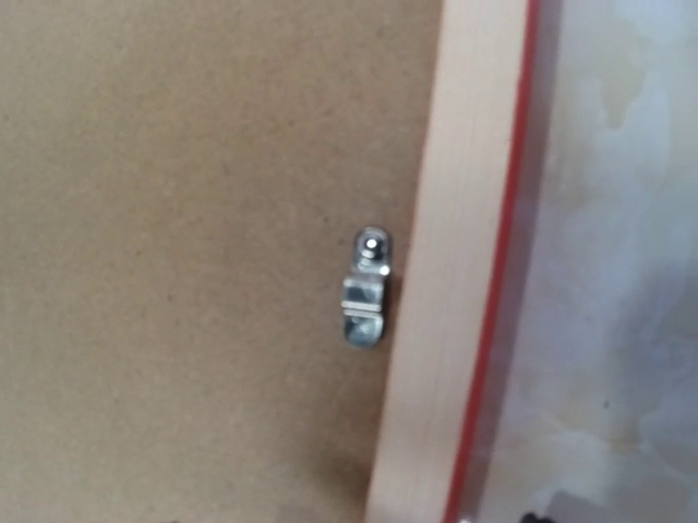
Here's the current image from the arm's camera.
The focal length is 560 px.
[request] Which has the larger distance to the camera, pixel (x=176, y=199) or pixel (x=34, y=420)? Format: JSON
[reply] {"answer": "pixel (x=34, y=420)"}
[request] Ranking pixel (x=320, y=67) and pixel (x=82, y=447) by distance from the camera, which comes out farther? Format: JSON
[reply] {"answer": "pixel (x=82, y=447)"}
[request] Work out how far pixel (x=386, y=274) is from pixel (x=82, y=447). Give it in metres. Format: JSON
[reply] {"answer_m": 0.105}
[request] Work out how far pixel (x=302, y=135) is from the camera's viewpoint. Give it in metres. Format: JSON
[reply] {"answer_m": 0.116}
